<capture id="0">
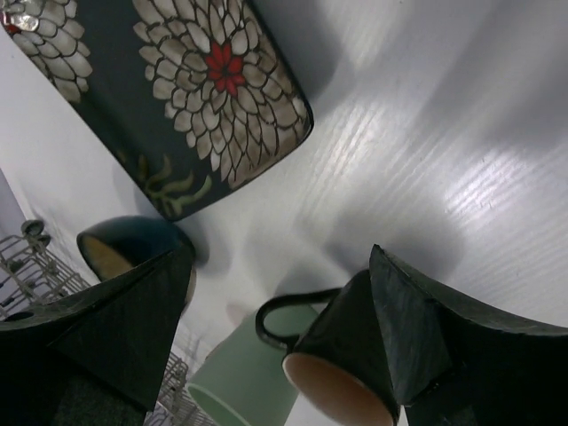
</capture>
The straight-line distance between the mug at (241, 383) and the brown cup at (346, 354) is 102 mm.
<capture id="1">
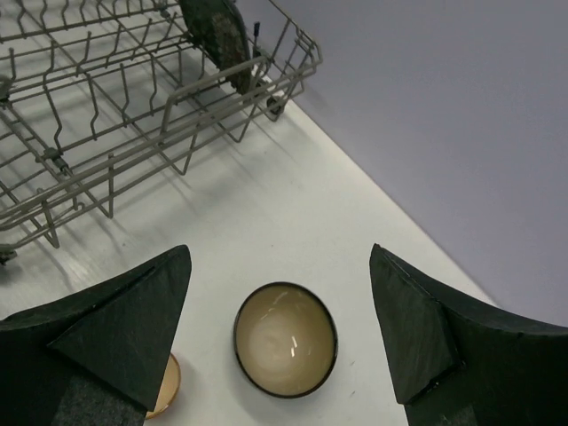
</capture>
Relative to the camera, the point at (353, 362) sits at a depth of 471 mm.
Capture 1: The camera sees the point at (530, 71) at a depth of 431 mm.
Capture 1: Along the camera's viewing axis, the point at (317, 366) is 400 mm out.
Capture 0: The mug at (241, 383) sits 243 mm from the camera.
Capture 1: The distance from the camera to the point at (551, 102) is 435 mm.
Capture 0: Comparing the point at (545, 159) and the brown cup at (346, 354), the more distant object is the brown cup at (346, 354).
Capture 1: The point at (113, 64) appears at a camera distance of 538 mm.
